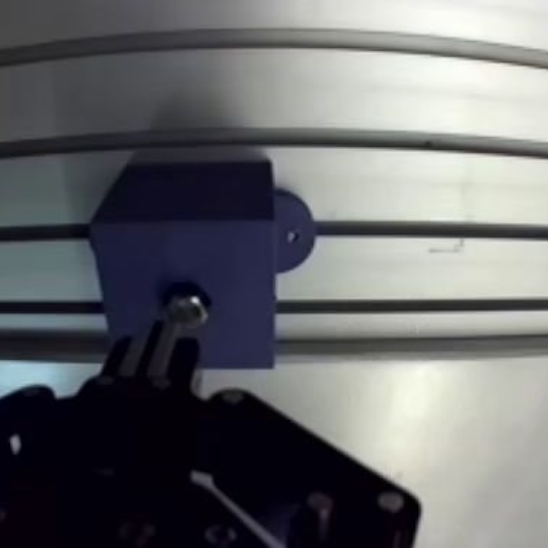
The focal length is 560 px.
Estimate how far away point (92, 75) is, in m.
0.248
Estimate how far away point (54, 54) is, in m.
0.246
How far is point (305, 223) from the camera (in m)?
0.283
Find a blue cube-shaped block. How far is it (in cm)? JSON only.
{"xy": [182, 219], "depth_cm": 21.8}
